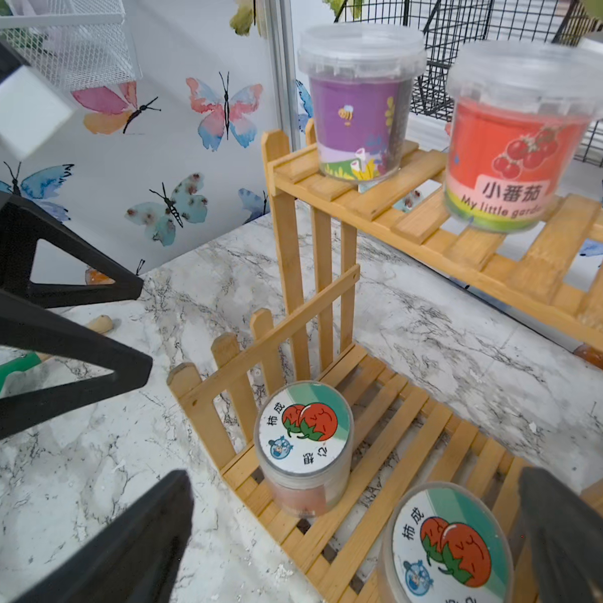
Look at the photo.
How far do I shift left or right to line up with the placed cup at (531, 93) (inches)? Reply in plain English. My estimate is 3 in right.
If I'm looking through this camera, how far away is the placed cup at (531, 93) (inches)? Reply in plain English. Its depth is about 5 in.
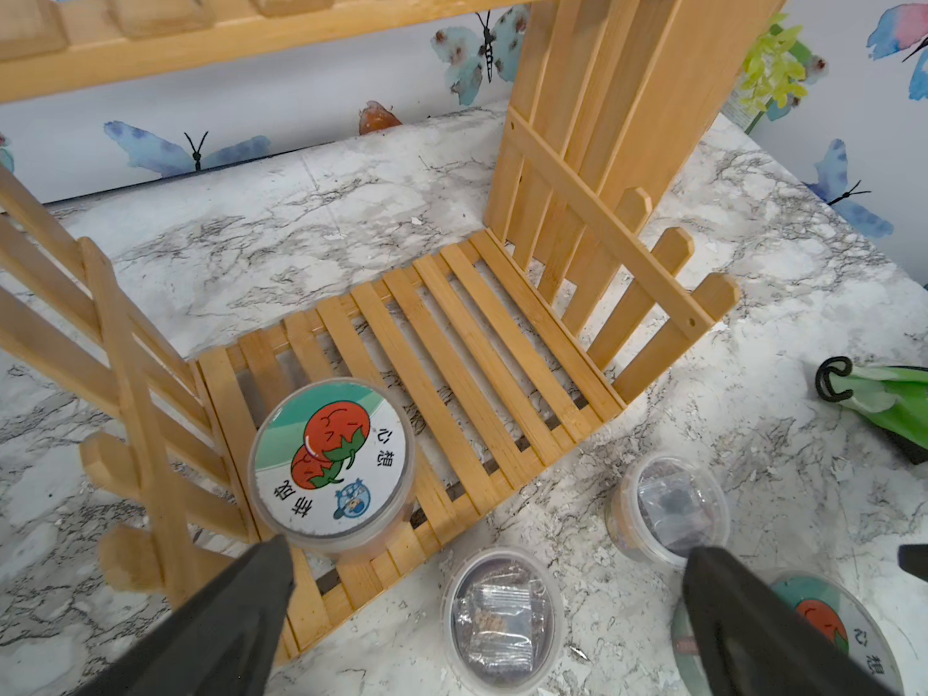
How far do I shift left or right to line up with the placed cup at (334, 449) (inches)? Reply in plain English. My estimate is 3 in left.
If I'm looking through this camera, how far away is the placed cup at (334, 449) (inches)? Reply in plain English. Its depth is about 9 in.
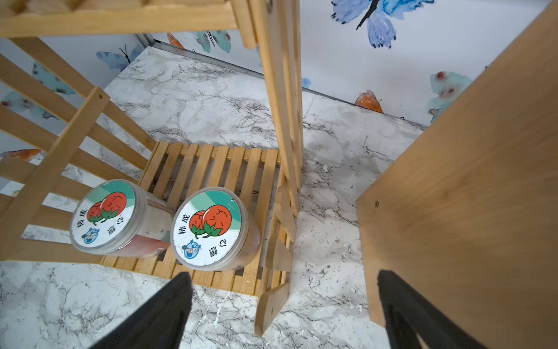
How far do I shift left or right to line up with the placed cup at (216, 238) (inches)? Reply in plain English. My estimate is 3 in left.
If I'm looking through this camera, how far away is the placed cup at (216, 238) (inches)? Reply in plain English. Its depth is about 8 in.
